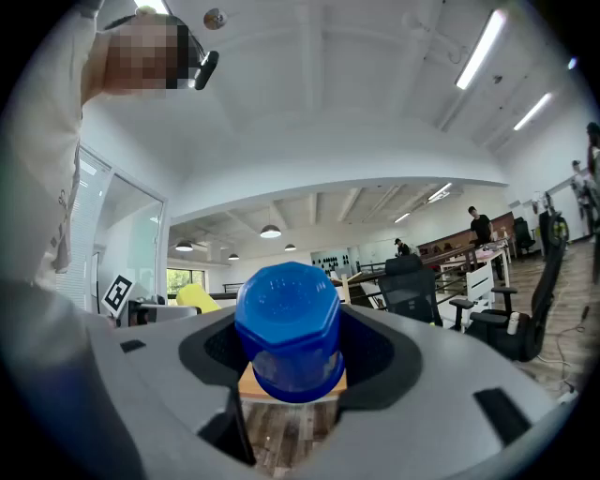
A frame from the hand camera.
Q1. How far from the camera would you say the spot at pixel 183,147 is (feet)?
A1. 6.3

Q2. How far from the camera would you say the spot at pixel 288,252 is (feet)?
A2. 22.6

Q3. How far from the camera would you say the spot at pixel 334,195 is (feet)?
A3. 16.7

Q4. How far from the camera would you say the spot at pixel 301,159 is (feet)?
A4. 6.1

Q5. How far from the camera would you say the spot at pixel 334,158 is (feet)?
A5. 6.0

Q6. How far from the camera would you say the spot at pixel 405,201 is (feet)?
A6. 16.3

